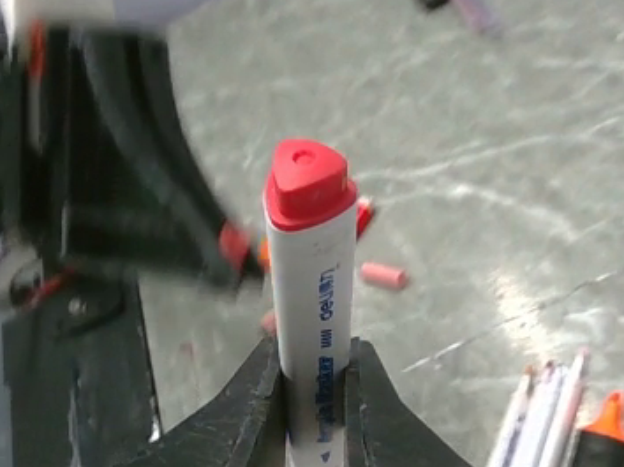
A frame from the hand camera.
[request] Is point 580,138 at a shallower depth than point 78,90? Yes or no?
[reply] no
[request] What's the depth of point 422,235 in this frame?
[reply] 493 millimetres
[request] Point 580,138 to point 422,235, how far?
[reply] 132 millimetres
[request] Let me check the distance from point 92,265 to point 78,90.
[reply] 75 millimetres
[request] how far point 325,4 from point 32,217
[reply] 465 millimetres
